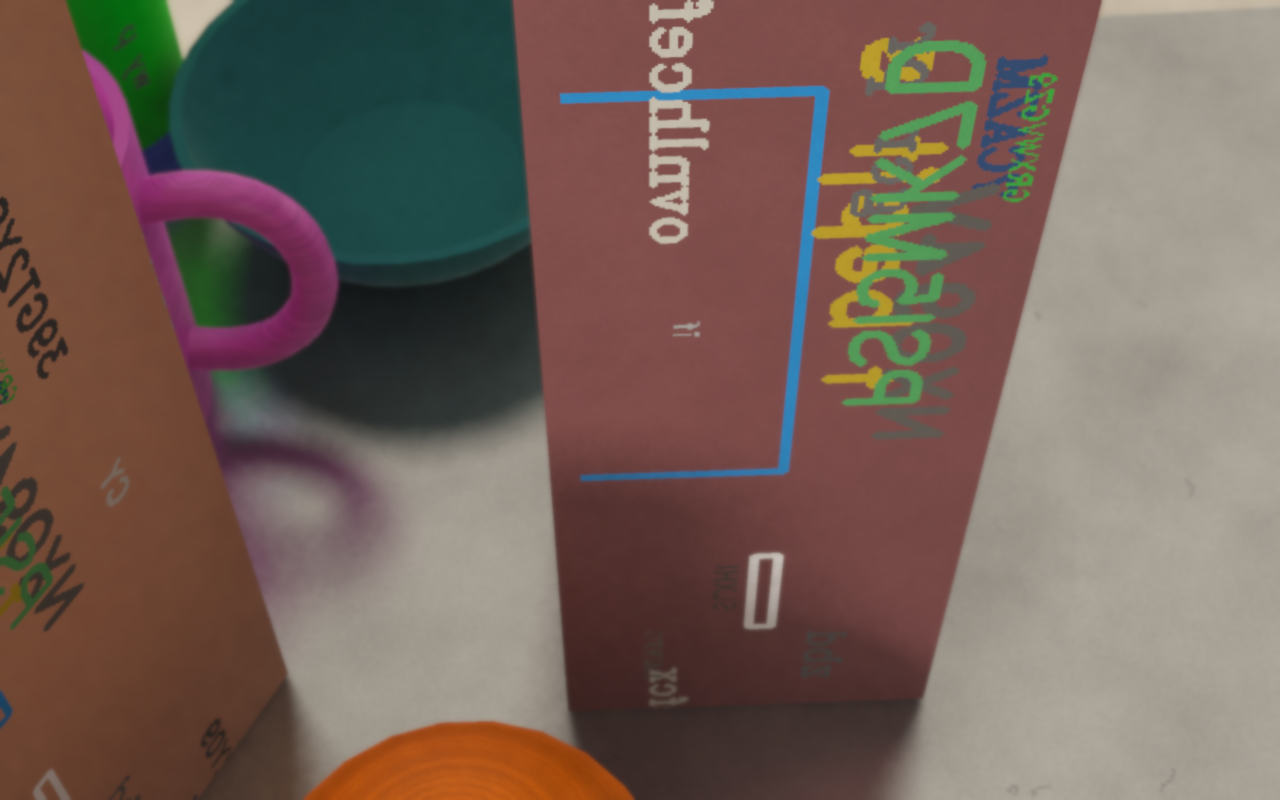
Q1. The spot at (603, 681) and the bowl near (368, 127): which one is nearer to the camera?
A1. the spot at (603, 681)

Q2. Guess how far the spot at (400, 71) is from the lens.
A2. roughly 503 mm

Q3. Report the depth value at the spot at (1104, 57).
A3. roughly 519 mm

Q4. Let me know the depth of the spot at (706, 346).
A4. roughly 298 mm

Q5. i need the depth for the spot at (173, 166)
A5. roughly 491 mm

